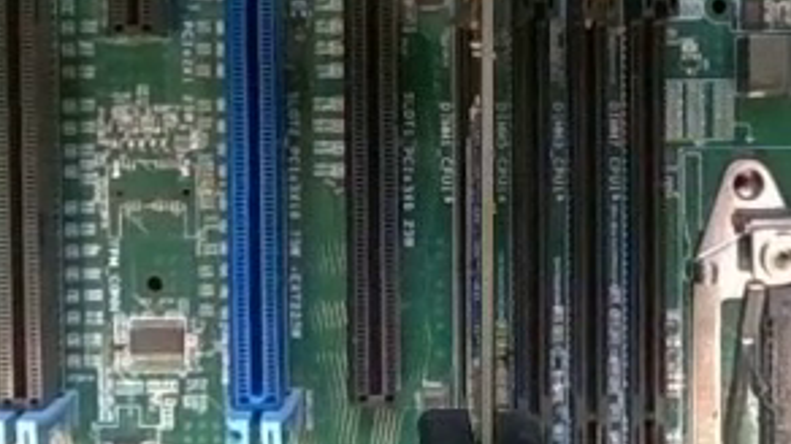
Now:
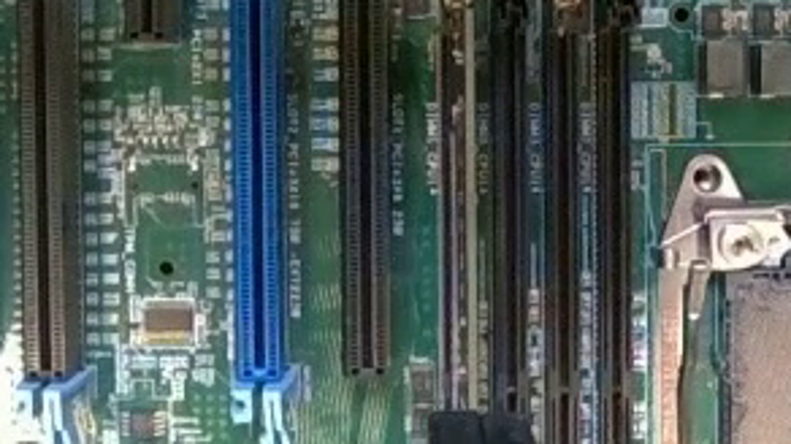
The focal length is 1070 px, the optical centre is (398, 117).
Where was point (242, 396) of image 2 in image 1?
[238, 426]
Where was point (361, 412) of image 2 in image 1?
[368, 442]
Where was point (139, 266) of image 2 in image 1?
[124, 282]
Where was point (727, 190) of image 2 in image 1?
[769, 198]
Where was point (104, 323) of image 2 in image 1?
[86, 344]
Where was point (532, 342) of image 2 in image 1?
[556, 364]
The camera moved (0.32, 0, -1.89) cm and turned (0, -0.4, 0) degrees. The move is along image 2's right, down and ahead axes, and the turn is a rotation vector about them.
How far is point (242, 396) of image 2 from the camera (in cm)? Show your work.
Match in image 1: (238, 426)
Lens distortion: small
Without the rotation = (238, 426) rotated by (0, 0.4, 0) degrees = (246, 426)
Shift in y = 426 − 396 = 30 px
Pixels from centre = 426 − 117 = 309 px
Depth = (focal length × move down − pixels from centre × move ahead) / shift = (1070 × 0 − 309 × (-1.89)) / 30 = (0 − (-584.01)) / 30 = 584.01 / 30 = 19.5 cm
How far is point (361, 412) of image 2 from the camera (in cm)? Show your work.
Match in image 1: (368, 442)
Lens distortion: small
Without the rotation = (368, 442) rotated by (0, 0.4, 0) degrees = (375, 442)
Shift in y = 442 − 412 = 30 px
Pixels from centre = 442 − 117 = 325 px
Depth = (focal length × move down − pixels from centre × move ahead) / shift = (1070 × 0 − 325 × (-1.89)) / 30 = (0 − (-614.25)) / 30 = 614.25 / 30 = 20.5 cm
